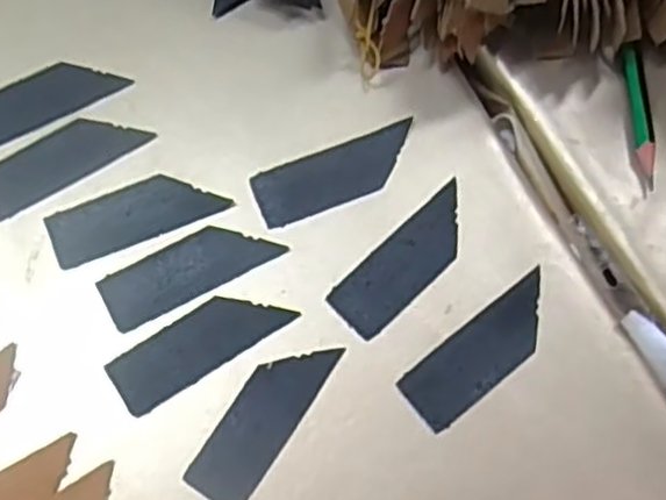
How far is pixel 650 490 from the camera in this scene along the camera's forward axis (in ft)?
0.88

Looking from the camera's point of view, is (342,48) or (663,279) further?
(342,48)

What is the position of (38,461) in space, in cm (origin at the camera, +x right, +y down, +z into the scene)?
(-9.9, 7.1, 27.0)

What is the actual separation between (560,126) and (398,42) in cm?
7.1

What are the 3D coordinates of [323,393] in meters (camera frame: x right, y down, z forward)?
(-0.003, 0.050, 0.280)

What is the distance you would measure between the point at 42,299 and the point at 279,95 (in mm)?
119

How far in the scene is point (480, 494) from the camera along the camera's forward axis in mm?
269

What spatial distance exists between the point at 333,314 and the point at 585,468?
0.326 ft

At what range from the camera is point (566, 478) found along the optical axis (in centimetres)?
26.8

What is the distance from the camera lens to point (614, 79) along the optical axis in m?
0.31

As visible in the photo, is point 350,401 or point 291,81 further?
point 291,81

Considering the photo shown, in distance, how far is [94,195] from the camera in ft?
0.99

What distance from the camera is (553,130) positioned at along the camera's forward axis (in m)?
0.31

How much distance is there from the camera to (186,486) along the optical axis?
270mm

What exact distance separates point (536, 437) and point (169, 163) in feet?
0.55

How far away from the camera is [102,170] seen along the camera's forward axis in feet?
1.00

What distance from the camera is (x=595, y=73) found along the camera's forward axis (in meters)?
0.32

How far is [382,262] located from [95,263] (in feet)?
0.34

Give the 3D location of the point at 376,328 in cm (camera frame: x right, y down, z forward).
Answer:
(1.5, 2.8, 28.8)

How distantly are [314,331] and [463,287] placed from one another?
56mm

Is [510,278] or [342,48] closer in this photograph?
[510,278]
